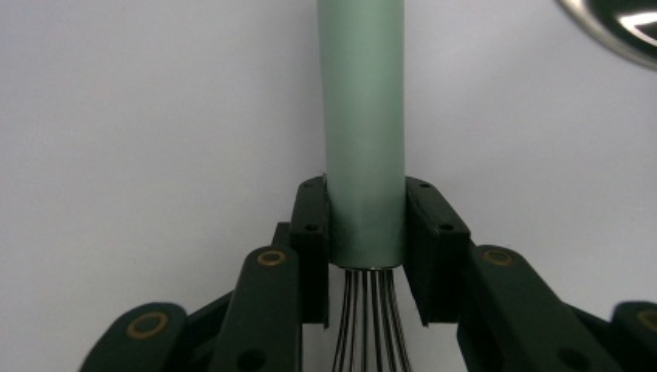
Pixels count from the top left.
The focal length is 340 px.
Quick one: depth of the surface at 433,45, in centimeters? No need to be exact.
approximately 14 centimeters
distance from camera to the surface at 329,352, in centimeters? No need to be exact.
approximately 11 centimeters
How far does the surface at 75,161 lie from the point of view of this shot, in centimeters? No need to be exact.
approximately 12 centimeters
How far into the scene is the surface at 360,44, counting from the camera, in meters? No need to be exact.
approximately 0.08 meters
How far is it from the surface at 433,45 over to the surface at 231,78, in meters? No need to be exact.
approximately 0.08 meters
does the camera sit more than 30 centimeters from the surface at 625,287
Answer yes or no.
no
